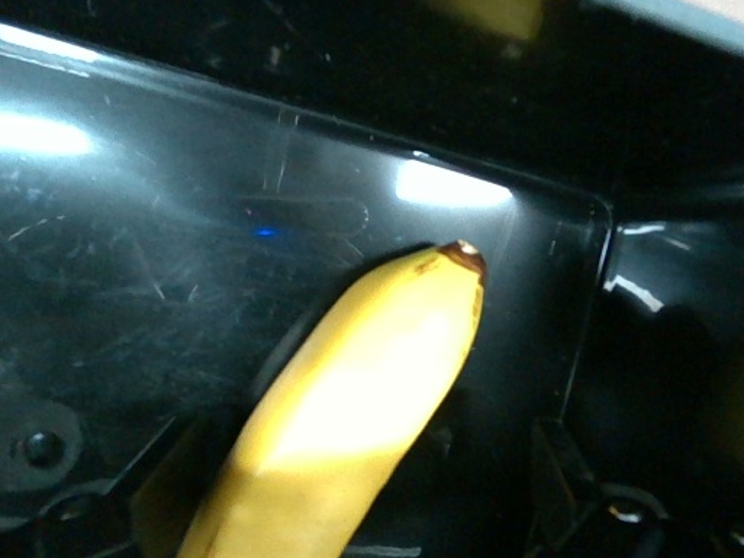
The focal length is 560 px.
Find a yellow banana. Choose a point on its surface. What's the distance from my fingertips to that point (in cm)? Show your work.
Where the fingertips would meet: at (368, 453), depth ≈ 16.4 cm
Yellow banana: at (354, 423), depth ≈ 12.9 cm
Forward = object depth - fingertip depth = 12.9 - 16.4 = -3.5 cm
Right of the fingertips ≈ -0.1 cm
Down from the fingertips ≈ -2.0 cm
Distance = √(forward² + right² + down²) = √((-3.5)² + (-0.1)² + (-2.0)²) = 4.0 cm
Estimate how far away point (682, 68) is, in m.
0.08
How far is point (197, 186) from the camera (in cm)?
15.2
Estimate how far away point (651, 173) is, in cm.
14.2
